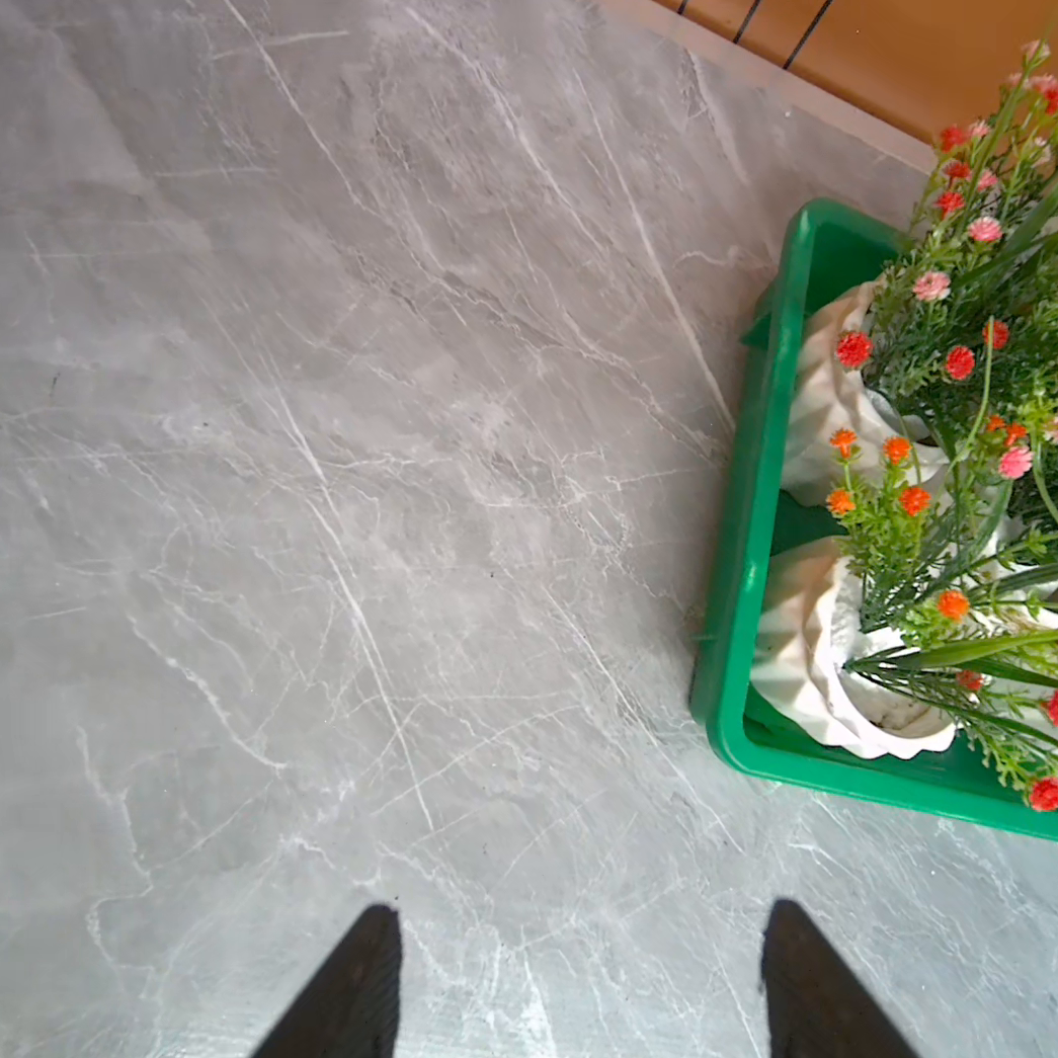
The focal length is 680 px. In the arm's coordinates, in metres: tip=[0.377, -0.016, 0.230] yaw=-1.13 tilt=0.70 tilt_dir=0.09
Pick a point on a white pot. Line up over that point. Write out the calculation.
White pot: pixel (833, 402)
Spot straight below the gripper: (450, 769)
Offset right in the image ≈ 0.151 m
Offset up in the image ≈ 0.147 m
Image right, in the arm's axes = (cos(yaw), sin(yaw)) = (cos(-1.13), sin(-1.13)) = (0.427, -0.904)
Image up, in the arm's axes = (-sin(yaw), cos(yaw)) = (0.904, 0.427)
Move = offset right × image right + offset up × image up = 0.151 × (0.427, -0.904) + 0.147 × (0.904, 0.427) = (0.197, -0.074) m
Goal = tip + move = (0.377, -0.016) + (0.197, -0.074) = (0.574, -0.090) m
Distance to move = √(0.197² + (-0.074)²) = 0.210 m
Lined up already (within 0.02 m)? 0.210 ≥ 0.02, so no
